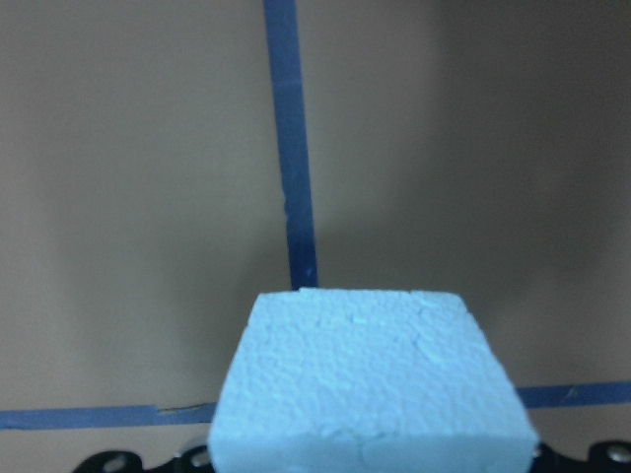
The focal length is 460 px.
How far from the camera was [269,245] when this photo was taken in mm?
181

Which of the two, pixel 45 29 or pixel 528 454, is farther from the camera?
pixel 45 29

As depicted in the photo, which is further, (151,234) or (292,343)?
(151,234)

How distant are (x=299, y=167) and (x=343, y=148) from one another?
0.71 inches

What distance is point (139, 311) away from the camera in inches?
7.48

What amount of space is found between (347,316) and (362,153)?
72 millimetres

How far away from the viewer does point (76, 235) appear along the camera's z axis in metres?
0.181

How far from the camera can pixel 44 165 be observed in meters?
0.174

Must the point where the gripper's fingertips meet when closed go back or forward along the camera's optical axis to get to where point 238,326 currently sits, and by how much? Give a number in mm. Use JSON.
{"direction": "forward", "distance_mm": 31}

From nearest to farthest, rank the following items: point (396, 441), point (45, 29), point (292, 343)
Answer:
point (396, 441)
point (292, 343)
point (45, 29)

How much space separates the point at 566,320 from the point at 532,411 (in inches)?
1.73

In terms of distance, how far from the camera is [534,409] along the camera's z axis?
0.197 m

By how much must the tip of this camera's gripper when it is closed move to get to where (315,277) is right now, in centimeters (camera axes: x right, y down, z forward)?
(-1.4, -4.2, 2.4)

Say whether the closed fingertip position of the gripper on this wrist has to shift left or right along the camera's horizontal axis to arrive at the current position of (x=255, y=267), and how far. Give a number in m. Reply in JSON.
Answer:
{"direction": "left", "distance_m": 0.038}

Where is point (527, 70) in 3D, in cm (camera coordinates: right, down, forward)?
(7.3, -5.8, 16.0)

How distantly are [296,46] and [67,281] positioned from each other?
13.1 cm

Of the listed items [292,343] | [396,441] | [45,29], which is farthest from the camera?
[45,29]

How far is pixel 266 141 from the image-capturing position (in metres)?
0.169

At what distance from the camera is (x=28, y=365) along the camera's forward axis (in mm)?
198

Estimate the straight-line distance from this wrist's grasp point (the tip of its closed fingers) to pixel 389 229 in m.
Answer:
0.065

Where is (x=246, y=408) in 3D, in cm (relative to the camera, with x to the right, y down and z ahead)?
(-1.5, 3.5, 9.3)

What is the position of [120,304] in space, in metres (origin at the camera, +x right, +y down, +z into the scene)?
(-0.083, 0.029, 0.189)

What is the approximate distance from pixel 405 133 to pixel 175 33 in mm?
89

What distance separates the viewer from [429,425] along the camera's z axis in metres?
0.091

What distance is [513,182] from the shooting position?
0.560ft

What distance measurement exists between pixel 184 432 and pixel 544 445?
5.94 inches

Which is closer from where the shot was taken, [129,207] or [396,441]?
[396,441]
